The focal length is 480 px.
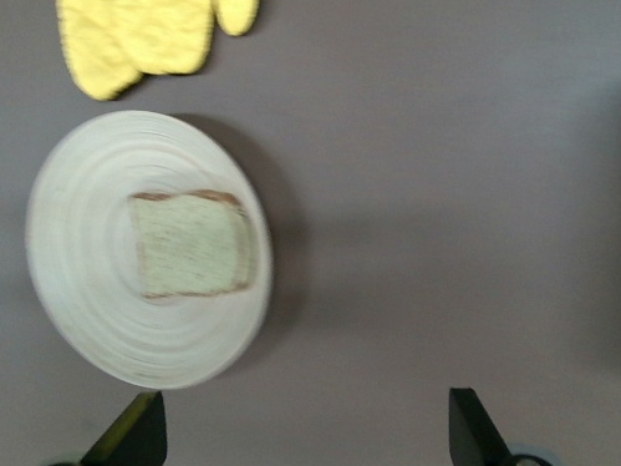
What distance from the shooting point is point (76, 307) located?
57.9 centimetres

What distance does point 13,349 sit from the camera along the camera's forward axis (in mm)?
671

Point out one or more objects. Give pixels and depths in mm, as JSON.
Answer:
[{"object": "plate", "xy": [87, 297], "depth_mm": 579}, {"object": "toast", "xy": [194, 246], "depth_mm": 522}]

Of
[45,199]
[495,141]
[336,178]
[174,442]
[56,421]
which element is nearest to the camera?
[495,141]

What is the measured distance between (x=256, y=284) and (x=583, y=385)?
1.074 feet

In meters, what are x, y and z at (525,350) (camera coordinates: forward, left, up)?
(0.452, -0.207, -0.113)

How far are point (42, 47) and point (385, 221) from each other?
45.2 cm

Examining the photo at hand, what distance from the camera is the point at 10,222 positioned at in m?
0.637

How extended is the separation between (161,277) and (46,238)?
147 mm

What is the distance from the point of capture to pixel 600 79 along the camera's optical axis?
39.4 centimetres

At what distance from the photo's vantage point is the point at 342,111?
47.3cm

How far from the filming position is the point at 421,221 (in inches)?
18.31

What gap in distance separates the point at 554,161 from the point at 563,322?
15.0 centimetres

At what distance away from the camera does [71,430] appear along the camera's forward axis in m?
0.660

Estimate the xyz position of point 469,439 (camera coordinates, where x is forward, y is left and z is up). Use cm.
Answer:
(12.1, -4.1, -5.2)

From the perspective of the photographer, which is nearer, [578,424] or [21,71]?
[578,424]

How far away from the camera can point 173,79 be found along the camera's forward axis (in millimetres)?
528

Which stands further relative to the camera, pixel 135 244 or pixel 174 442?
pixel 174 442
